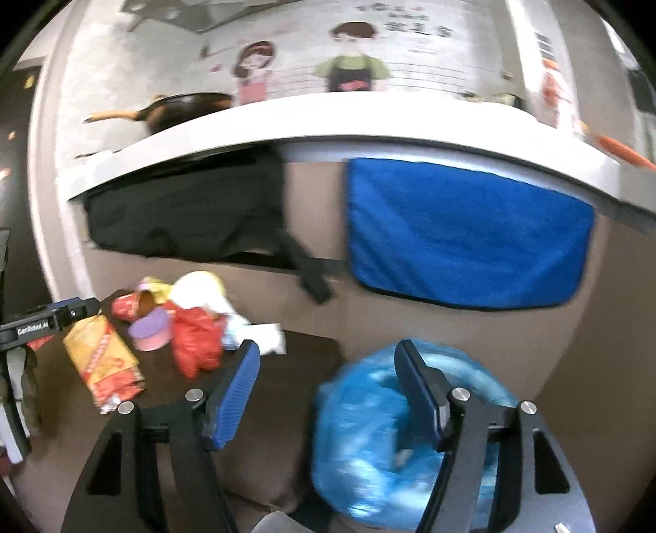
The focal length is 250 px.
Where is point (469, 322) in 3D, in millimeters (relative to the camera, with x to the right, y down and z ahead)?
(200, 62, 310)

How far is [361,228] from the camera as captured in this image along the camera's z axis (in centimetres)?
28.7

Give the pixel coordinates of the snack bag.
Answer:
(103, 361)

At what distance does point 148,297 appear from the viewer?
0.397 meters

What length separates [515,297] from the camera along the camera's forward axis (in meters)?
0.264

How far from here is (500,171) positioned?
0.754ft

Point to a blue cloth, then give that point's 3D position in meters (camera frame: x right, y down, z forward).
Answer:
(463, 234), at (0.157, -0.051, 0.256)

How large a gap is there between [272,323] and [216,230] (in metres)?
0.166

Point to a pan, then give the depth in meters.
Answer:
[181, 107], 0.492 meters

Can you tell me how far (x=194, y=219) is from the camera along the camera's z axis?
1.164ft

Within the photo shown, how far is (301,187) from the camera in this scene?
0.300m

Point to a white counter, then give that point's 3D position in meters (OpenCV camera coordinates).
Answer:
(328, 119), at (0.002, -0.173, 0.236)

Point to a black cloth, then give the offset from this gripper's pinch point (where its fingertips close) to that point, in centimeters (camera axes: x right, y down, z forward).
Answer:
[189, 213], offset (-22.1, -14.0, 22.4)

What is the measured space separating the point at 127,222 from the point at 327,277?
0.441m

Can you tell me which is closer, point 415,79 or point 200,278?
point 200,278

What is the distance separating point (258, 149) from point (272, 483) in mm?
389

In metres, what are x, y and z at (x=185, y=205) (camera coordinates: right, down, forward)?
(-0.227, -0.118, 0.349)

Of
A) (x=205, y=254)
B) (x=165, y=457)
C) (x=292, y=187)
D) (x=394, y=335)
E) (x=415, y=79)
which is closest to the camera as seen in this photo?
(x=165, y=457)

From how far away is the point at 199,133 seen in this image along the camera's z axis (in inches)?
10.96

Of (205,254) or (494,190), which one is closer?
(494,190)

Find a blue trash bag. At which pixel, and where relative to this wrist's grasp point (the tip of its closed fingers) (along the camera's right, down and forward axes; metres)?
(394, 443), offset (0.063, 0.121, 0.069)

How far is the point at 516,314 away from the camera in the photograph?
11.14 inches

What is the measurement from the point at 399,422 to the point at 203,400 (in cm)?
21.1
